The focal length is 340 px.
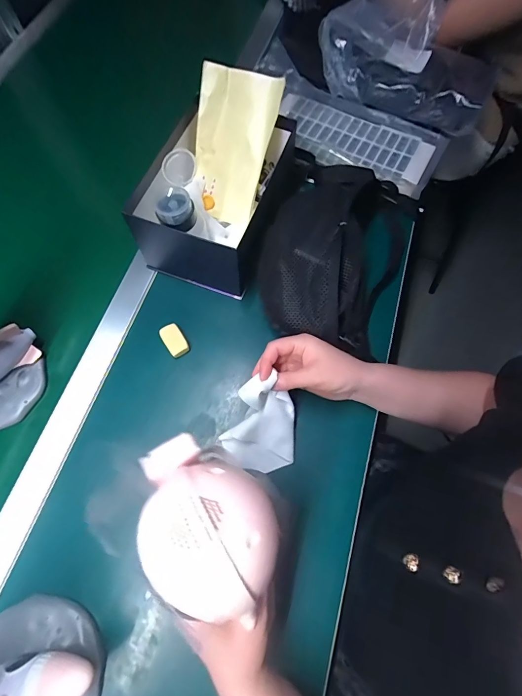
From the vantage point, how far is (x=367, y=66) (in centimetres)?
53.0

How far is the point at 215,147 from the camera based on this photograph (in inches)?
18.66

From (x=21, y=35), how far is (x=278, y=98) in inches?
22.47

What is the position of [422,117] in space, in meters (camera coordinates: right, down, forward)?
(0.252, -0.359, 0.533)

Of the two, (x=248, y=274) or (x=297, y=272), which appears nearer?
(x=297, y=272)

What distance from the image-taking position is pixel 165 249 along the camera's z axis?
17.10 inches

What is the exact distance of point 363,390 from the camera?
372mm

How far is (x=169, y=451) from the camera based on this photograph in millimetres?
233

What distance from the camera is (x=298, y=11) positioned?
2.112ft

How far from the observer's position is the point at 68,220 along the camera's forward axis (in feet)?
3.118

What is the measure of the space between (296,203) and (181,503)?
16.89 inches

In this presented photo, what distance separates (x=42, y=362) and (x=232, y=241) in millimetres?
293

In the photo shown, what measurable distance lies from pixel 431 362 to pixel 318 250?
141.7 cm

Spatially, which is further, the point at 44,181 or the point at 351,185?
the point at 44,181

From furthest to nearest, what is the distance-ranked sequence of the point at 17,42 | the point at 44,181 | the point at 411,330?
the point at 411,330
the point at 44,181
the point at 17,42

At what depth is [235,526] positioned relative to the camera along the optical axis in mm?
184

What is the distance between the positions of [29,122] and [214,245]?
2.322 feet

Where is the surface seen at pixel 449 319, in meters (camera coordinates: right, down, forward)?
(0.790, -0.119, 1.437)

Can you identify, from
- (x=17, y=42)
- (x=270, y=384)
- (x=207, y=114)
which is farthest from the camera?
(x=17, y=42)

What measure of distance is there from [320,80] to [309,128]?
0.311 ft

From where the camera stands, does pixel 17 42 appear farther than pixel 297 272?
Yes

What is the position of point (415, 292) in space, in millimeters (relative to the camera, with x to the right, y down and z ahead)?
(613, -220, 1357)

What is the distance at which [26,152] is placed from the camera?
79.7 centimetres
